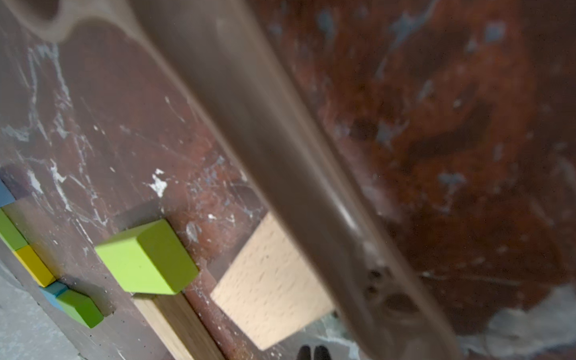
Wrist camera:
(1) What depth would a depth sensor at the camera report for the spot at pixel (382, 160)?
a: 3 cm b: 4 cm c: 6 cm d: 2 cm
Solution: c
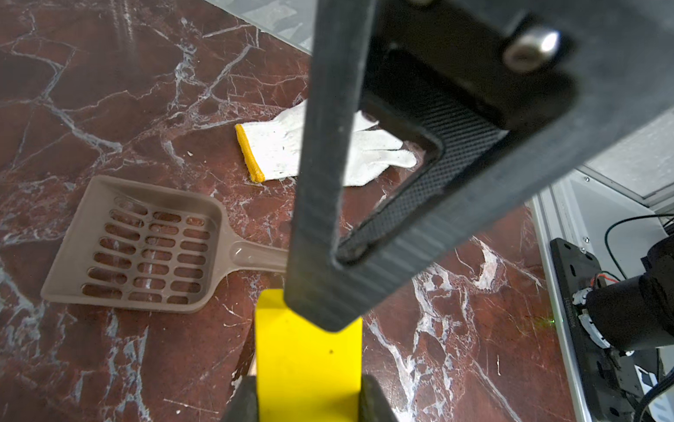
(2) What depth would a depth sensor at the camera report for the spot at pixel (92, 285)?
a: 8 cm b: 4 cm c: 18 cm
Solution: c
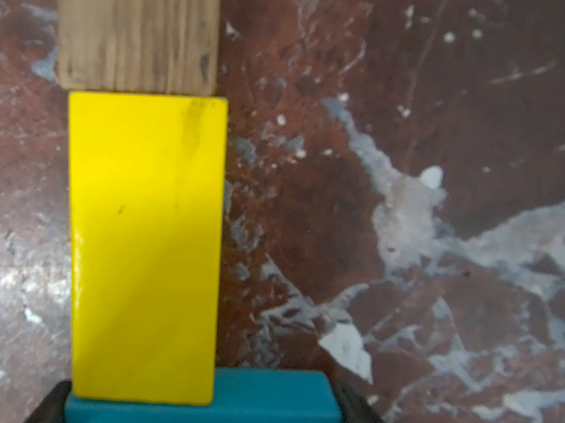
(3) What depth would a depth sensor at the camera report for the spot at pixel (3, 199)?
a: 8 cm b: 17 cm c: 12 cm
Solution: a
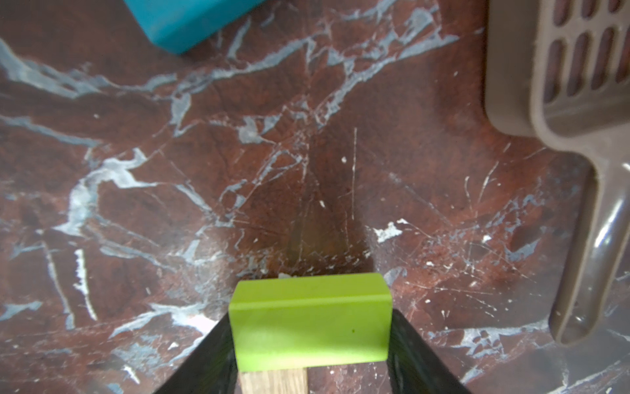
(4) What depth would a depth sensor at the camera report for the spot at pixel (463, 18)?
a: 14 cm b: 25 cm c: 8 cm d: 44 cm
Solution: c
